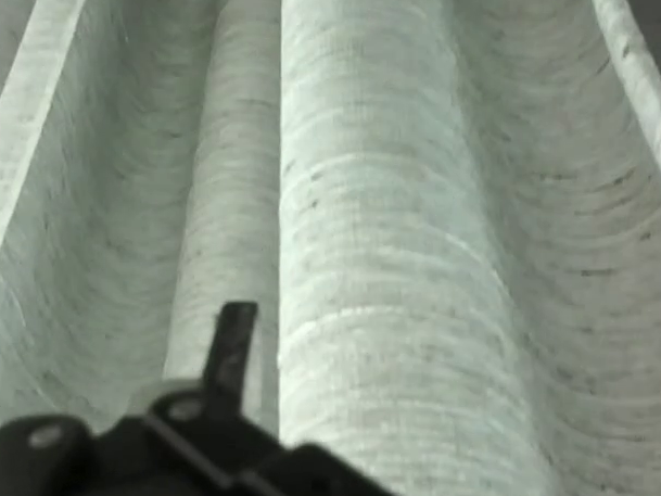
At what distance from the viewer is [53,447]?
0.106m

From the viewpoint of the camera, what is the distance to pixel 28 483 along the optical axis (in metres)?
0.099

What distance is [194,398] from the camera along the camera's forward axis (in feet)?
0.386

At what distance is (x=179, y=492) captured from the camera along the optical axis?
0.112 metres

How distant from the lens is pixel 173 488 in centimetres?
11.2
